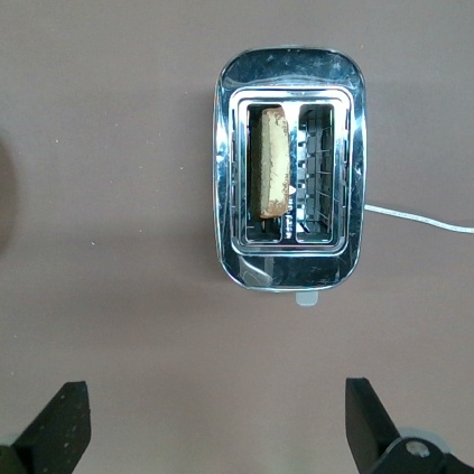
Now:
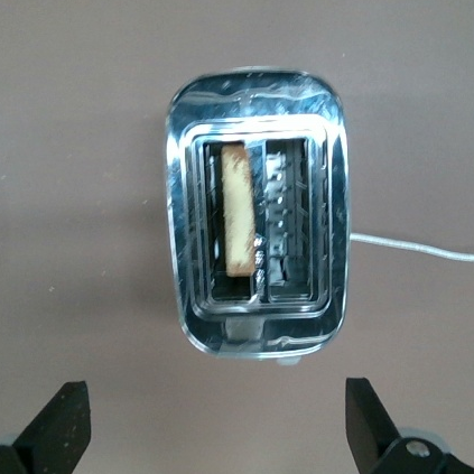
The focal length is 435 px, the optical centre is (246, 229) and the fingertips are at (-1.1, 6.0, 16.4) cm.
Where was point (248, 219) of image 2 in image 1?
[285, 164]
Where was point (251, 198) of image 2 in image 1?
[288, 148]
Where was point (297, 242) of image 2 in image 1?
[316, 203]
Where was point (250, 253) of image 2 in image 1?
[285, 194]
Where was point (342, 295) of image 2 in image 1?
[357, 239]
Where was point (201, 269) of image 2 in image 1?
[238, 213]
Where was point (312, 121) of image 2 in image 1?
[338, 91]
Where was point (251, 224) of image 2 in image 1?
[287, 169]
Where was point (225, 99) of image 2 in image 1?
[268, 69]
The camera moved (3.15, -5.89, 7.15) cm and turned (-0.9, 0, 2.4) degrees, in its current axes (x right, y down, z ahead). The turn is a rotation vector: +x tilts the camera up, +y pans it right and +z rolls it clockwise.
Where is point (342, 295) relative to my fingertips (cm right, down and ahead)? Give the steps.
Match in image 1: (357, 239)
Lens distortion: small
With the camera's turn undone = (357, 239) rotated by (0.9, 0, -2.4) degrees = (357, 228)
Parallax in y = 228 − 295 = -67 px
Pixels from centre = 228 − 229 = -1 px
Depth = (focal length × move down − pixels from centre × move ahead) ÷ parallax = (435 × (-5.89) − (-1) × 7.15) ÷ (-67) = (-2562.15 − (-7.15)) ÷ (-67) = -2555 ÷ (-67) = 38.1 cm
Right of the camera = (x − centre x) × depth ÷ focal length = (342 − 246) × 38.1 ÷ 435 = 8.4 cm
Down from the camera = (y − centre y) × depth ÷ focal length = (295 − 229) × 38.1 ÷ 435 = 5.8 cm
Offset = (right, down, depth) − fingertips = (8.4, 5.8, 38.1) − (-1.1, 6.0, 16.4) = (9.5, -0.2, 21.7) cm
Would closing now pinch that exact spot? no
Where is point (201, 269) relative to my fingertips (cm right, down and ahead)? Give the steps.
Match in image 1: (238, 213)
Lens distortion: small
With the camera's turn undone = (238, 213) rotated by (0.9, 0, -2.4) degrees = (237, 207)
Parallax in y = 207 − 269 = -62 px
Pixels from centre = 207 − 229 = -22 px
Depth = (focal length × move down − pixels from centre × move ahead) ÷ parallax = (435 × (-5.89) − (-22) × 7.15) ÷ (-62) = (-2562.15 − (-157.3)) ÷ (-62) = -2404.85 ÷ (-62) = 38.8 cm
Right of the camera = (x − centre x) × depth ÷ focal length = (201 − 246) × 38.8 ÷ 435 = -4.0 cm
Down from the camera = (y − centre y) × depth ÷ focal length = (269 − 229) × 38.8 ÷ 435 = 3.6 cm
Offset = (right, down, depth) − fingertips = (-4.0, 3.6, 38.8) − (-1.1, 6.0, 16.4) = (-2.9, -2.4, 22.4) cm
Would closing now pinch that exact spot? no
